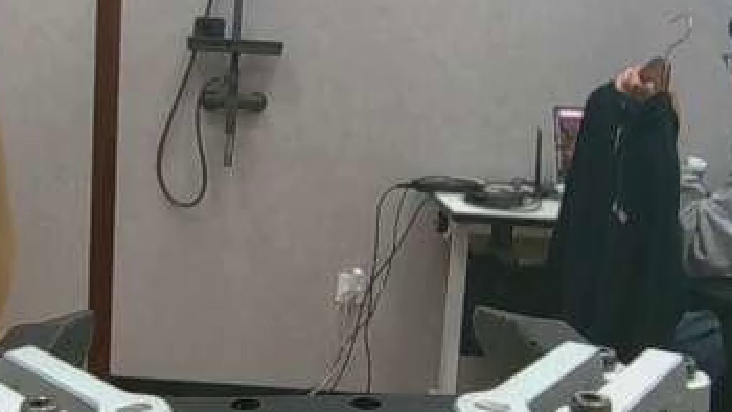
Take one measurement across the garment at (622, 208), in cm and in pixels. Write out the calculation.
True size ~ 24.1 cm
Edges: (559, 211), (678, 206)
Size in pixels = sqrt((678 - 559)**2 + (211 - 206)**2) = 119 px
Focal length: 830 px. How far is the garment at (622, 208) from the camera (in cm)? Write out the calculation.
Depth = focal length * true size / size in pixels = 830 * 24.1 / 119 = 168.1 cm
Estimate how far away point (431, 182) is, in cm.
226.5
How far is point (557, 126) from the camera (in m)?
2.302
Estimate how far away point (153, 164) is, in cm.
255.3
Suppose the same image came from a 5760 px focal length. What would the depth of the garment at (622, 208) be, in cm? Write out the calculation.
Depth = focal length * true size / size in pixels = 5760 * 24.1 / 119 = 1166.5 cm
